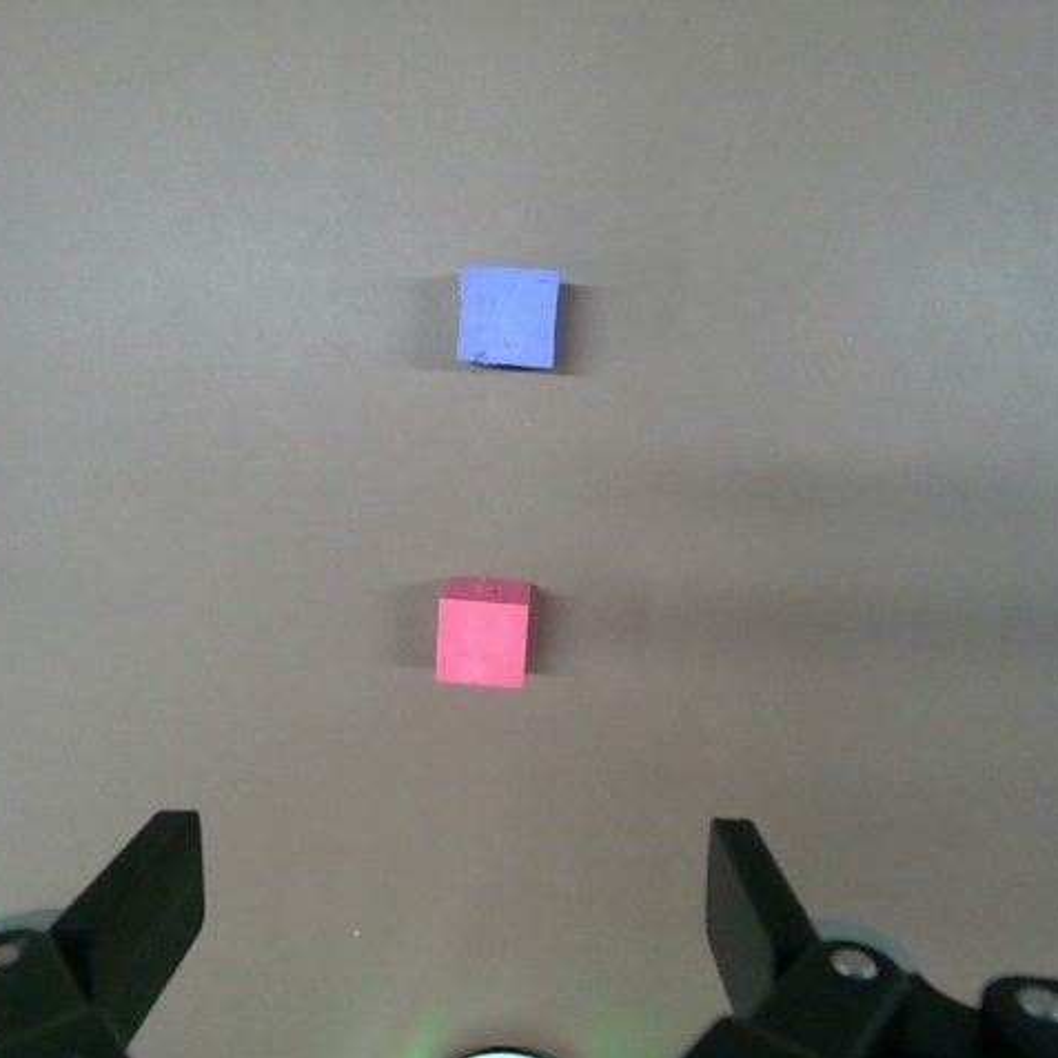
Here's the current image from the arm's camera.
<question>How wide should I open the fingers to get around the red-pink cube at [486, 635]? Reply in plain English.</question>
<answer>About 62 millimetres across.</answer>
<question>How far from the camera would you say the purple-blue cube at [506, 316] is? Reply in plain English.</question>
<answer>I'd say 534 millimetres.</answer>
